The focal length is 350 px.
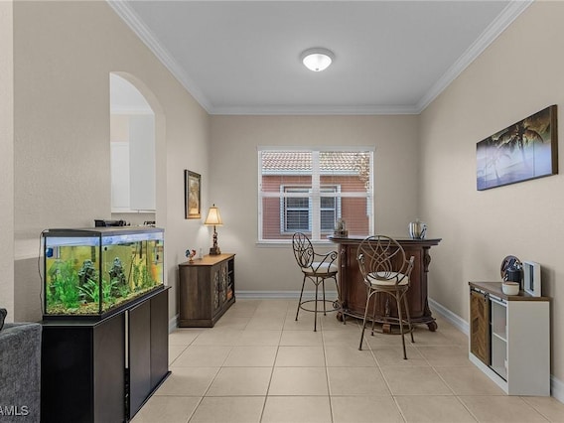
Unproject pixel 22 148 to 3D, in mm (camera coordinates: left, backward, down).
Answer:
(1362, -1824, -331)

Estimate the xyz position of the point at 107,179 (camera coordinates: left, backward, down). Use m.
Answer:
(1.31, -2.63, -0.24)

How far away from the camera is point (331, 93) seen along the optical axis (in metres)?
4.92

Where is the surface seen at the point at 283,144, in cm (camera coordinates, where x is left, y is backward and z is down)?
(-2, -561, -107)

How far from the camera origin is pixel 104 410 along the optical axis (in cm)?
192

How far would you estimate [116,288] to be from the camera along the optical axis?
2.07m

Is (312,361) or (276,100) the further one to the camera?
(276,100)

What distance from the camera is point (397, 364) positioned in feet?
10.0

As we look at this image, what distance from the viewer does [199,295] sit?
13.5 feet

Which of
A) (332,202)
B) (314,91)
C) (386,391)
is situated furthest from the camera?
(332,202)

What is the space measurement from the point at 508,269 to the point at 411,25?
89.0 inches

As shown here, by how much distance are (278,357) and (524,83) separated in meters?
3.10

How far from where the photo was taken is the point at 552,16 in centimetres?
250

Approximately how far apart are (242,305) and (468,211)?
3240 mm

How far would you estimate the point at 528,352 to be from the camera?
2529mm

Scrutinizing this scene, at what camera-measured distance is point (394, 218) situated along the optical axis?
5588 millimetres

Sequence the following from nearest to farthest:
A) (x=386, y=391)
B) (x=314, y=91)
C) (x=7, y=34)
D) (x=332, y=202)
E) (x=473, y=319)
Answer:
(x=7, y=34)
(x=386, y=391)
(x=473, y=319)
(x=314, y=91)
(x=332, y=202)

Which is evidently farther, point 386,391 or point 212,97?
point 212,97

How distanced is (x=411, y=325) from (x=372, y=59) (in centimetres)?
296

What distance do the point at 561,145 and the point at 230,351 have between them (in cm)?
316

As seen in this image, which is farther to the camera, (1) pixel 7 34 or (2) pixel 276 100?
(2) pixel 276 100

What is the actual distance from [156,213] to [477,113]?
352 centimetres

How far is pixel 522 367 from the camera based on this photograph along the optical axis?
2.52 metres
